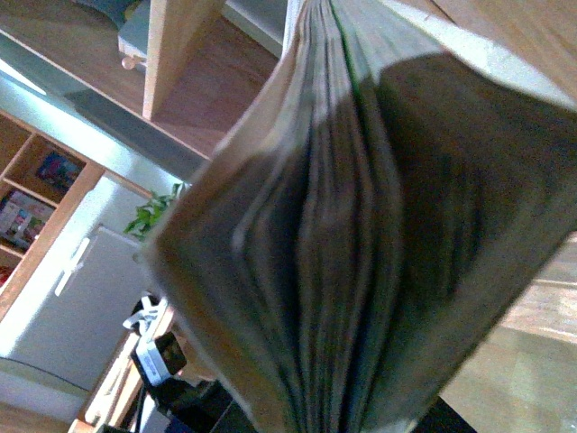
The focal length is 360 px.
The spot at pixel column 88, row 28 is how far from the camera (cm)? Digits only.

70.4

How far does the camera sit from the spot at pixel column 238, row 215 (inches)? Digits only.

2.8

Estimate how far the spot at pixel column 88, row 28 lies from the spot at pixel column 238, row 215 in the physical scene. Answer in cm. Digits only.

83.3

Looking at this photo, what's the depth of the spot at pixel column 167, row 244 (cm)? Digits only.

7.0

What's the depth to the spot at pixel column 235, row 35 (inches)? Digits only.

33.5

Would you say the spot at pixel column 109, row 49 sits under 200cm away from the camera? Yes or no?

Yes

